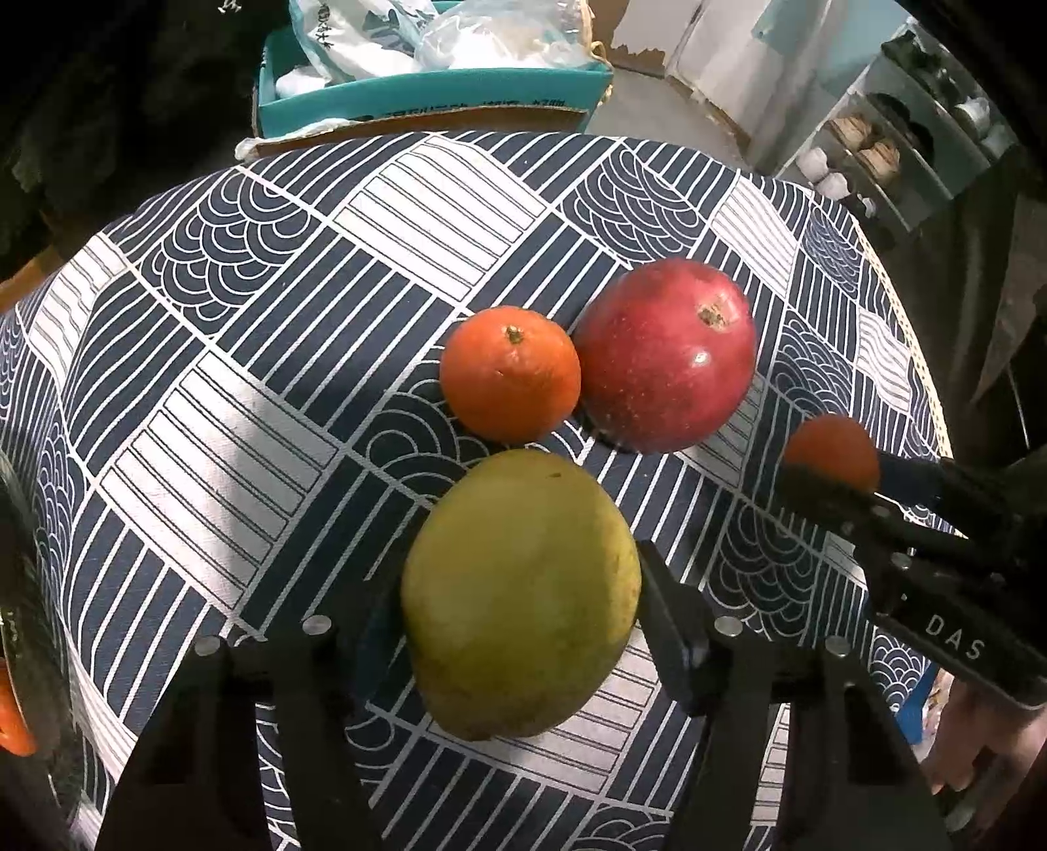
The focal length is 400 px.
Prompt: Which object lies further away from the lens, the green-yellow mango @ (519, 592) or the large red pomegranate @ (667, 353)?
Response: large red pomegranate

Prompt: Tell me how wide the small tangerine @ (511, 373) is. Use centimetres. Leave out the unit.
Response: 4.3

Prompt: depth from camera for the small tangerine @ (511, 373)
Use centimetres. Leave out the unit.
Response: 11.2

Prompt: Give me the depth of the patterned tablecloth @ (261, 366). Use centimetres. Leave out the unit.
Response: 12.5

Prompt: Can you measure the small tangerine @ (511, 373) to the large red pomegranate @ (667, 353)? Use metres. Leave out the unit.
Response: 0.049

